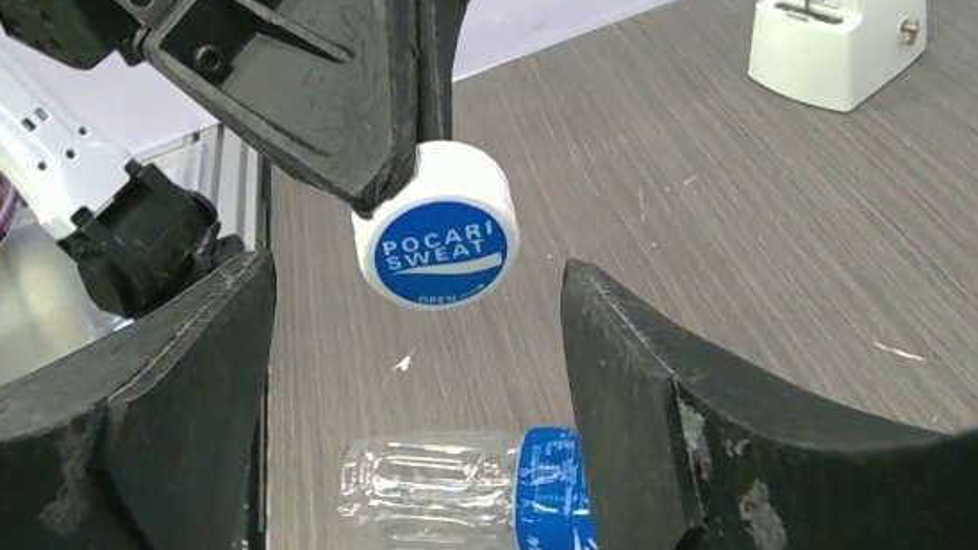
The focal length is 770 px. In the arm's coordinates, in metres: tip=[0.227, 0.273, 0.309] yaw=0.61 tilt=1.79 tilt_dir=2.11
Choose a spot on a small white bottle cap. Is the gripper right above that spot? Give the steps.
Small white bottle cap: at (439, 227)
Spot straight below the gripper: (413, 271)
Gap right in the image ≈ 0.009 m
Gap up in the image ≈ -0.004 m
Image right, in the arm's axes = (cos(yaw), sin(yaw)) = (cos(0.61), sin(0.61)) = (0.820, 0.573)
Image up, in the arm's axes = (-sin(yaw), cos(yaw)) = (-0.573, 0.820)
Move = gap right · image right + gap up · image up = 0.009 · (0.820, 0.573) + (-0.004) · (-0.573, 0.820) = (0.010, 0.002) m
Goal = tip + move = (0.227, 0.273) + (0.010, 0.002) = (0.237, 0.275) m
Length of the move = √(0.010² + 0.002²) = 0.010 m
Lined up (within 0.02 m)? 0.010 < 0.02, so yes
